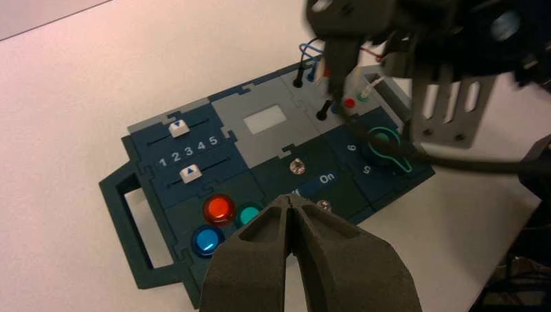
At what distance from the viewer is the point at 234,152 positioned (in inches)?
13.39

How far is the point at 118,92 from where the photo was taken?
0.450m

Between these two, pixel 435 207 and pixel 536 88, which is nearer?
pixel 435 207

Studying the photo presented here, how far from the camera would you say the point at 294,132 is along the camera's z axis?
0.363 m

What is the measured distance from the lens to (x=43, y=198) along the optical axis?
0.371 m

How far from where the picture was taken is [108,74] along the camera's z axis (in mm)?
460

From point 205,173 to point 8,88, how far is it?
35.0cm

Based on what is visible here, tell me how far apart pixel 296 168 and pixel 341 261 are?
0.266 metres

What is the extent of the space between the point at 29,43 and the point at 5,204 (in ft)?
0.870

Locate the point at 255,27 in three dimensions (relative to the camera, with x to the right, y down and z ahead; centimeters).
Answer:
(-3.7, -23.7, 55.0)

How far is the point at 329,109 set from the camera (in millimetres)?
385

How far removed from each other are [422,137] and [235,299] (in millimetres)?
181

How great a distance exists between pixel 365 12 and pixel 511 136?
512mm

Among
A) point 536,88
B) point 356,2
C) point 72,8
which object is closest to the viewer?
point 356,2

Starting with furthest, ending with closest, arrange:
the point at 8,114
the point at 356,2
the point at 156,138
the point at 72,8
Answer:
the point at 72,8
the point at 8,114
the point at 156,138
the point at 356,2

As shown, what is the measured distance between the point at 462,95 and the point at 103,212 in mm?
401

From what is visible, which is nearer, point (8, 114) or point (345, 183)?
point (345, 183)

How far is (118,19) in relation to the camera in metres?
0.510

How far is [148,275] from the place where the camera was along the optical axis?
0.275 metres

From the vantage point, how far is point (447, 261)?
408 millimetres

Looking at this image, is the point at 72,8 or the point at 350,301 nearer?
the point at 350,301

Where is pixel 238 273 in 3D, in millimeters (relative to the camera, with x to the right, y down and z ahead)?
(-9, 29, 73)

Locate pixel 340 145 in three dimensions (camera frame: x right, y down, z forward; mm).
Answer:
(79, -13, 364)
